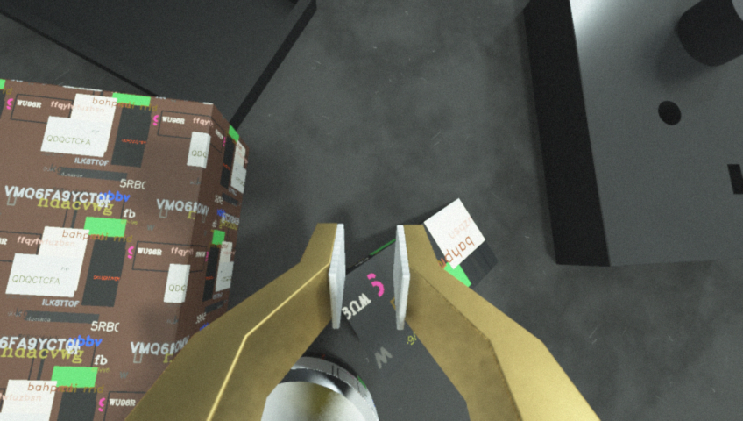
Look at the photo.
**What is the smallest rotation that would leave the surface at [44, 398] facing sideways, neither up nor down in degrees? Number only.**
90

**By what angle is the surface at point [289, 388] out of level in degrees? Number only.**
0

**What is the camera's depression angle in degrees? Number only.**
79

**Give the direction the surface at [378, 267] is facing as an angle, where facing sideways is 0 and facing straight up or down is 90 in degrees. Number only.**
64

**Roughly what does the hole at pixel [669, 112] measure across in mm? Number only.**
15

